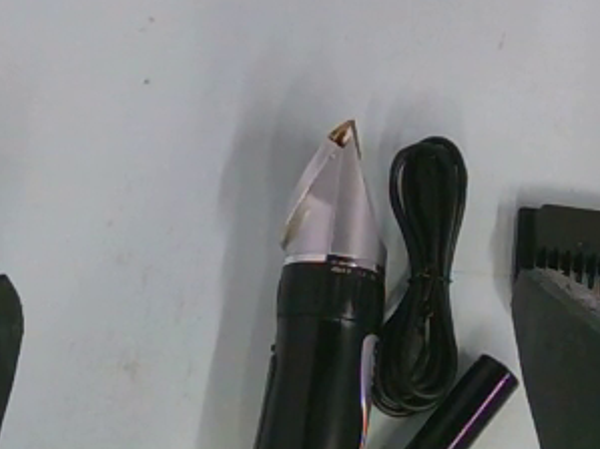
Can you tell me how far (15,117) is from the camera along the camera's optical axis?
38.3cm

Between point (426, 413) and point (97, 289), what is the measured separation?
0.142 meters

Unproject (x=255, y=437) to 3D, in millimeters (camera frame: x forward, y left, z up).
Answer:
(313, 16, -76)

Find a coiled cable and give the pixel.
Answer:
(418,277)

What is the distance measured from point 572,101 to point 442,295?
0.365 ft

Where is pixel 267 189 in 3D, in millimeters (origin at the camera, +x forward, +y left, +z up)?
(369, 14, 15)

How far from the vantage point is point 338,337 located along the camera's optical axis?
1.021ft

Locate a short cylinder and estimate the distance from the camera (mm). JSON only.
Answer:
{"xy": [448, 431], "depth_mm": 322}

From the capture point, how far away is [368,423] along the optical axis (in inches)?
12.35

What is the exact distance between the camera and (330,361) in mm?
309

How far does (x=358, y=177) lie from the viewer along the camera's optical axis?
328mm

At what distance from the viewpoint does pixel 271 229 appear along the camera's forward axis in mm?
363

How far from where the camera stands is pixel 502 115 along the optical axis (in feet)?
1.235

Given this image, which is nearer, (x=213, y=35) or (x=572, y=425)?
(x=572, y=425)

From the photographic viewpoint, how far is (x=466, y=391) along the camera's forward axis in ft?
1.073

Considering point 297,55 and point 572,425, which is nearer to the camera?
point 572,425

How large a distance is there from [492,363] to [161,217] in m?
0.147

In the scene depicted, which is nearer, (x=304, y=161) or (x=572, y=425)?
(x=572, y=425)

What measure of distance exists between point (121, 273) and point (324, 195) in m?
0.095

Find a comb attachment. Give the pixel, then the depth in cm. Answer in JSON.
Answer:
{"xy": [576, 247], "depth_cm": 34.5}
